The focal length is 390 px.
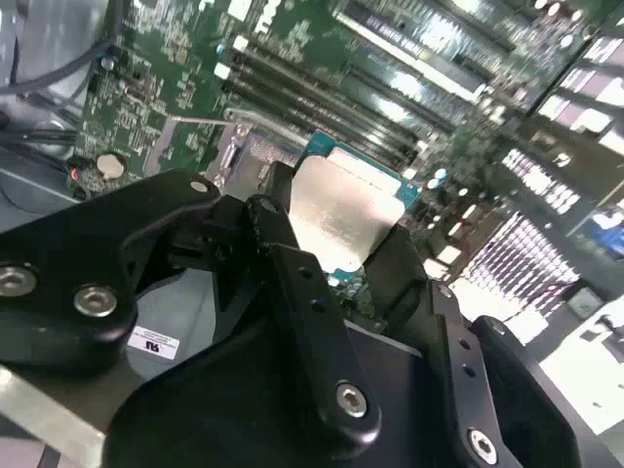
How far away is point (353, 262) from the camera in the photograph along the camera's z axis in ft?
0.512

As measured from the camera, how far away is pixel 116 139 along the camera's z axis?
0.320m

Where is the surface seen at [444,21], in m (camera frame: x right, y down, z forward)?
(0.096, -0.150, 0.274)

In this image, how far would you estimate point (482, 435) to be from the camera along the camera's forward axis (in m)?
0.069

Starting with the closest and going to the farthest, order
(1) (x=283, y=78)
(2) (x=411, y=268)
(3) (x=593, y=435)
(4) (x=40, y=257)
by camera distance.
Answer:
(4) (x=40, y=257) < (3) (x=593, y=435) < (2) (x=411, y=268) < (1) (x=283, y=78)

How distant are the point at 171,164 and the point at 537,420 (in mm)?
314

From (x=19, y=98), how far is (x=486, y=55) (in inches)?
14.70

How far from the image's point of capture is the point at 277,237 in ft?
0.320

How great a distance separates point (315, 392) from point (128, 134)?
317 millimetres

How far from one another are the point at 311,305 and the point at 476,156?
0.299 meters

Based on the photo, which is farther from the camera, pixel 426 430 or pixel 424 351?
pixel 424 351

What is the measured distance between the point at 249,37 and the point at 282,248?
0.795 ft

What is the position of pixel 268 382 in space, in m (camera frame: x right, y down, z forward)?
(-0.007, 0.026, 0.068)

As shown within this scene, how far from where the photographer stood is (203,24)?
10.87 inches

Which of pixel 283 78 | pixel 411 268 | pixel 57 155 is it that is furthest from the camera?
pixel 57 155

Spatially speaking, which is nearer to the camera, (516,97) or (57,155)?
(516,97)

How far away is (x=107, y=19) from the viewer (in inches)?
10.81

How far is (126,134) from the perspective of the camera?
317 mm

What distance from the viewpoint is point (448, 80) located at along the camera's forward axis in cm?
29.4

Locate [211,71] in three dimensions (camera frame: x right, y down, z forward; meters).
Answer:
(-0.075, -0.122, 0.291)

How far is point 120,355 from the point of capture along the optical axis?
0.206 feet

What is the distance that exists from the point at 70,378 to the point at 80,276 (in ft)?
0.052

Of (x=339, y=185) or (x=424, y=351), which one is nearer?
(x=424, y=351)
